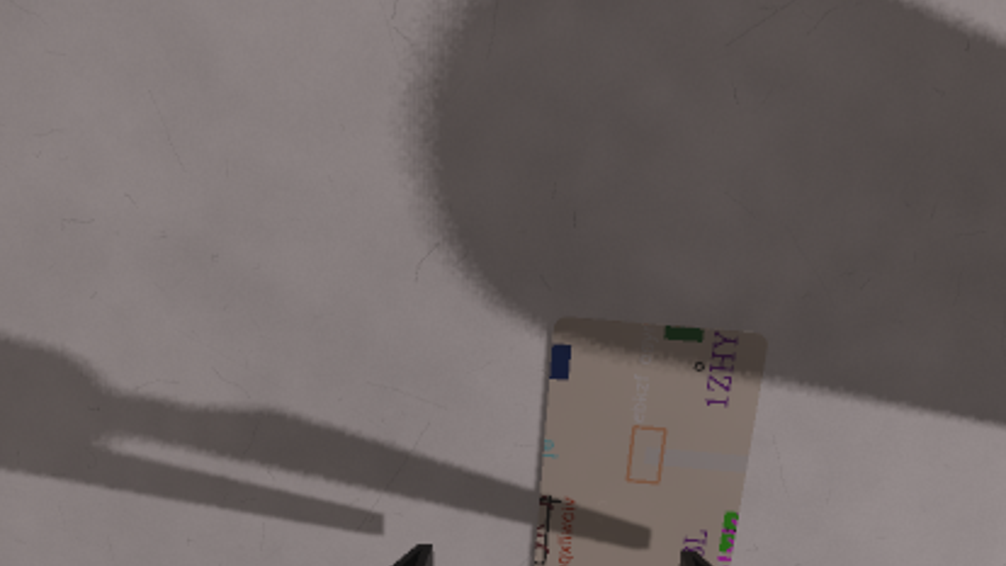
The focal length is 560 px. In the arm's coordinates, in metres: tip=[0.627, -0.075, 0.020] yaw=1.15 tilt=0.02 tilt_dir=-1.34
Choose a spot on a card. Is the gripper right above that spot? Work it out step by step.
Card: at (642, 462)
Going straight down, the gripper lands at: (556, 543)
Gap right in the image ~ 0.022 m
Gap up in the image ~ 0.025 m
Image right, in the arm's axes = (cos(yaw), sin(yaw)) = (cos(1.15), sin(1.15)) = (0.408, 0.913)
Image up, in the arm's axes = (-sin(yaw), cos(yaw)) = (-0.913, 0.408)
Move = gap right * image right + gap up * image up = 0.022 * (0.408, 0.913) + 0.025 * (-0.913, 0.408) = (-0.014, 0.030) m
Target = tip + move = (0.627, -0.075) + (-0.014, 0.030) = (0.613, -0.045) m
Distance to move = sqrt((-0.014)**2 + 0.030**2) = 0.033 m
Lined up (within 0.02 m)? 0.033 >= 0.02, so no
